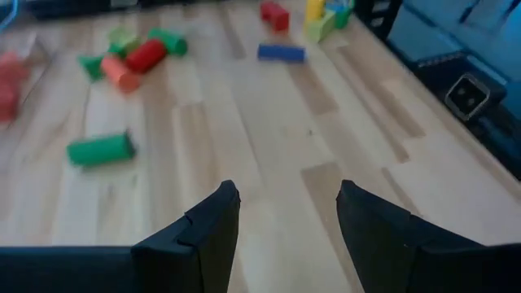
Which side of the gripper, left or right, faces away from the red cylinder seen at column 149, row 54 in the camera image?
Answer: right
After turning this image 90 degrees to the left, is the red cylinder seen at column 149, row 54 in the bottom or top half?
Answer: bottom
